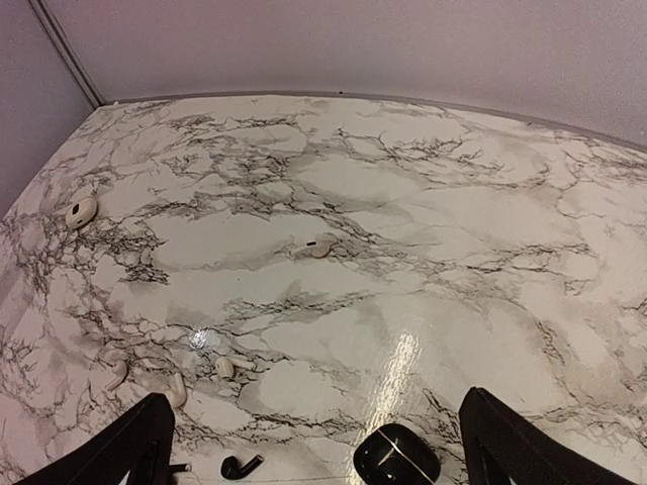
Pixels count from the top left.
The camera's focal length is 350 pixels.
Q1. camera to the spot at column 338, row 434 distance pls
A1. ~21.6 centimetres

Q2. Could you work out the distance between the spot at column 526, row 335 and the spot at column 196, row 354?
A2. ~26.6 centimetres

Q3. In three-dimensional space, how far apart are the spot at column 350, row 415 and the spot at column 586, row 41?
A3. ~45.0 centimetres

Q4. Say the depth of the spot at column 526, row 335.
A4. ~22.4 centimetres

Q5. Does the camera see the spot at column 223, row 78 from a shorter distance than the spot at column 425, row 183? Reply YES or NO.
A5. NO

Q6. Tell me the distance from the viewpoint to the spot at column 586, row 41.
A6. ~26.5 centimetres

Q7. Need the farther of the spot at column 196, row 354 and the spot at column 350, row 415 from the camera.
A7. The spot at column 196, row 354

